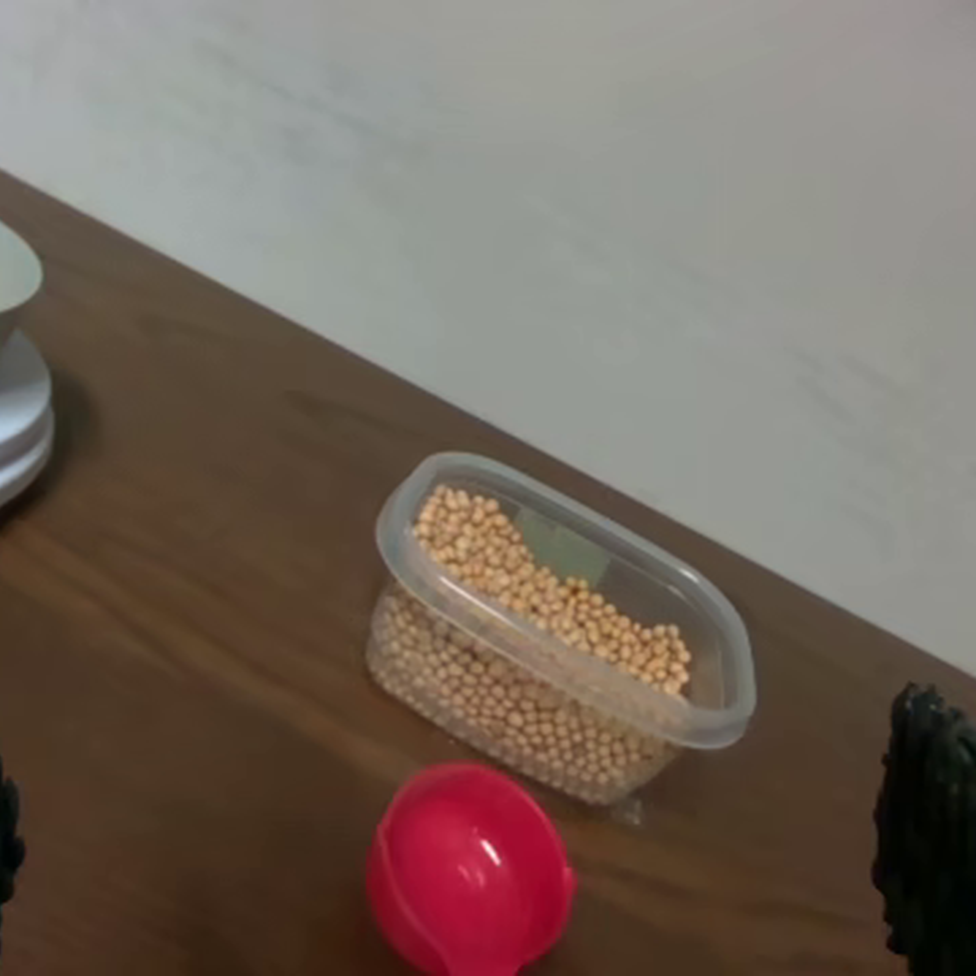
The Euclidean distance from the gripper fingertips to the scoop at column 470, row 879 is 0.215 meters.
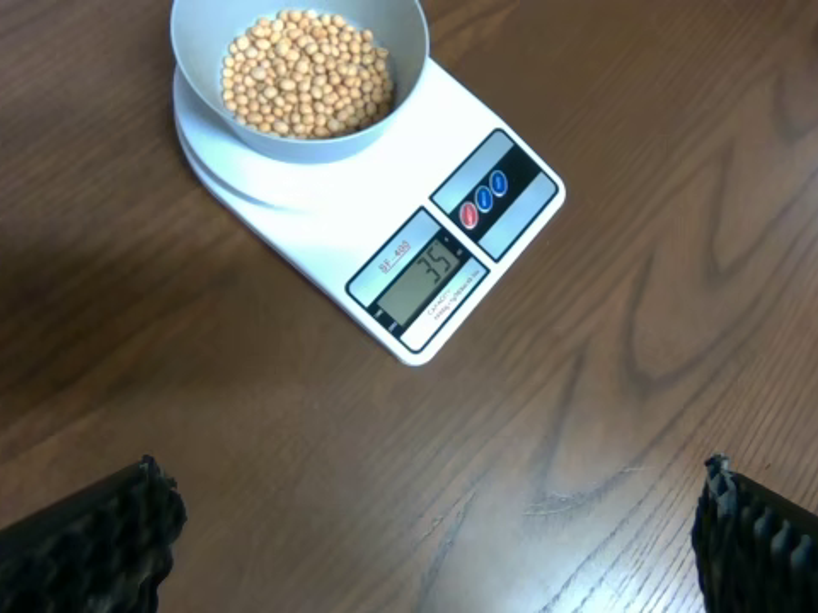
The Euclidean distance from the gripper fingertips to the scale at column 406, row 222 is 0.235 meters.
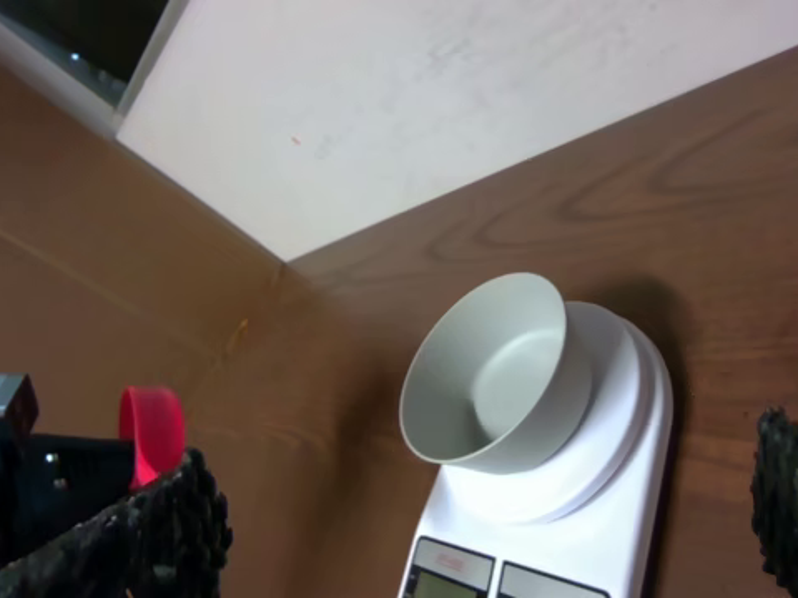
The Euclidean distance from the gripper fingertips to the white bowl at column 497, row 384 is 0.252 meters.
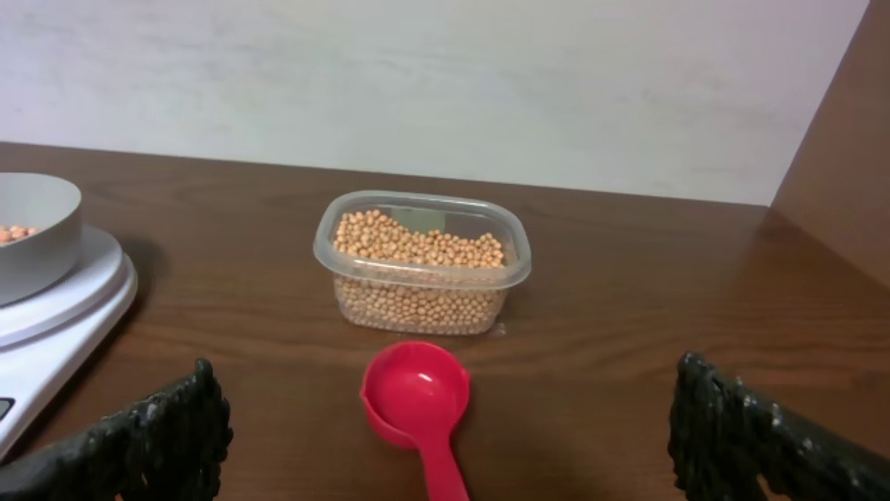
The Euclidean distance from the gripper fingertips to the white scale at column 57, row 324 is 0.310 meters.
